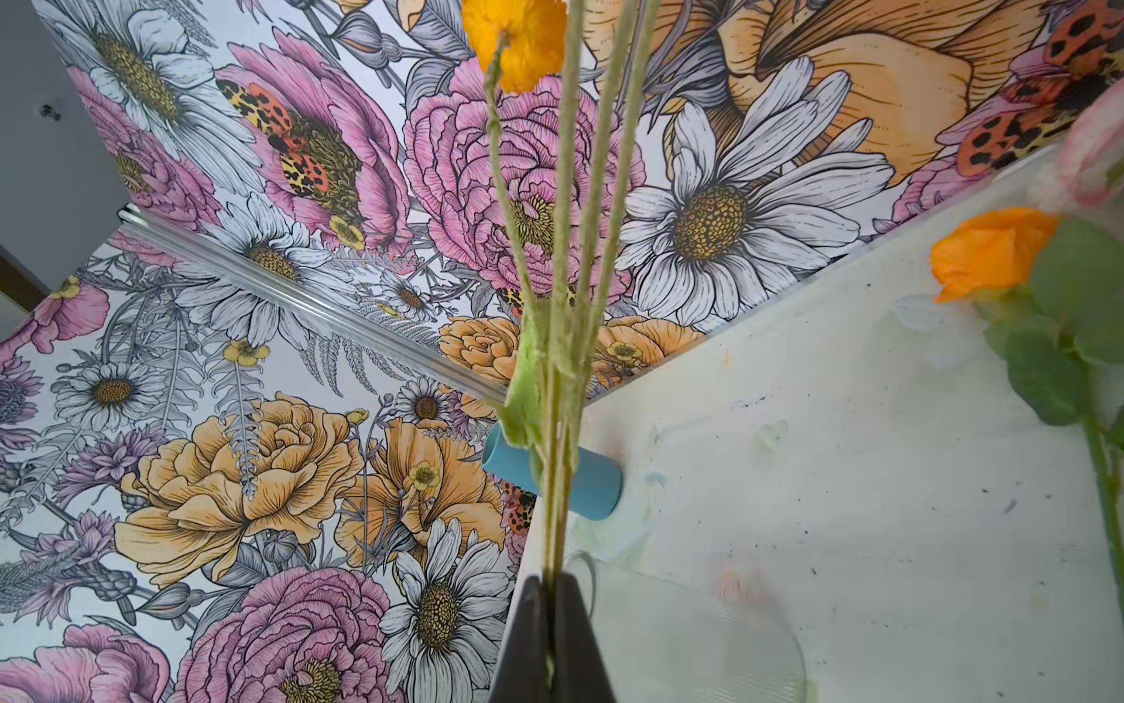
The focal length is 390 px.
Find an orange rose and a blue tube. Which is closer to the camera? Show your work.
Orange rose: at (981, 259), depth: about 28.5 cm
Blue tube: at (595, 489), depth: about 60.4 cm
Compare the depths: 28.5 < 60.4
Closer to the camera: orange rose
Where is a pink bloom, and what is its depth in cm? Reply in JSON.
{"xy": [341, 140], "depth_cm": 51.4}
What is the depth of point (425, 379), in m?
0.91
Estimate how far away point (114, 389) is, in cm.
65.7
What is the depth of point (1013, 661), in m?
0.23
